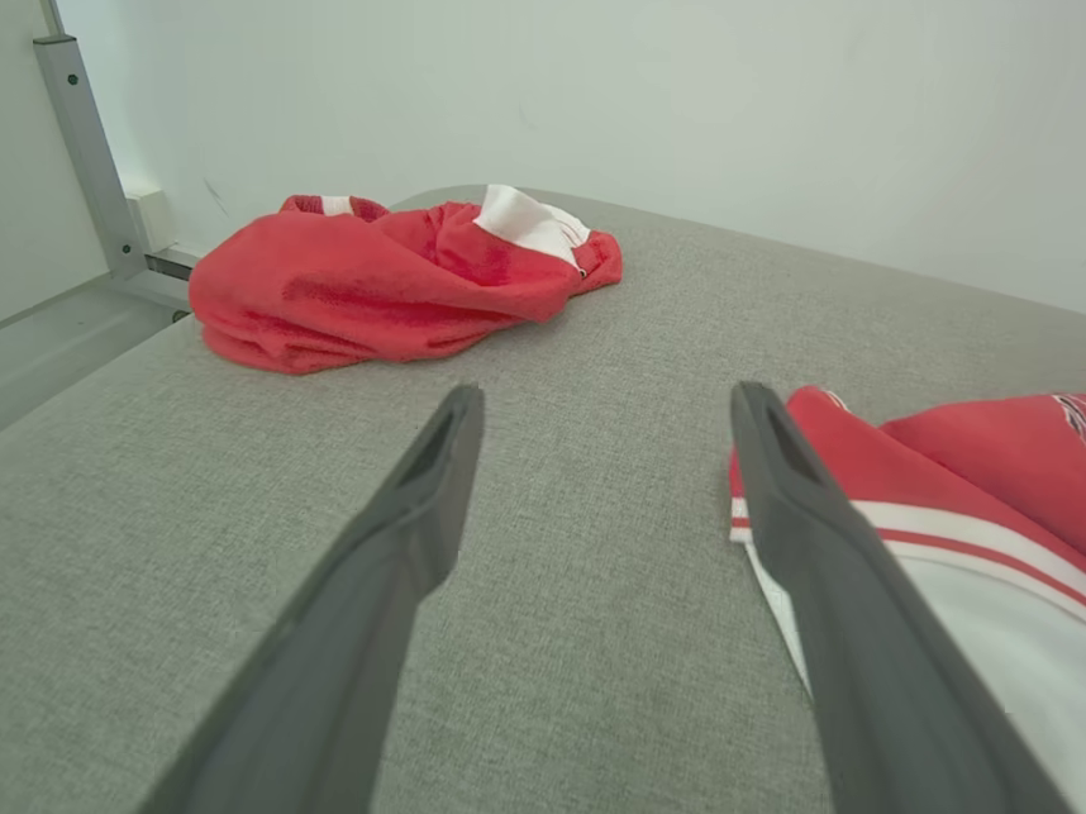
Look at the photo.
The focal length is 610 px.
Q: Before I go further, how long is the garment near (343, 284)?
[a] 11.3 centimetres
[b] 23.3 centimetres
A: b
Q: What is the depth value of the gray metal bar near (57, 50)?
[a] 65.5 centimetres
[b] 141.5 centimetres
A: a
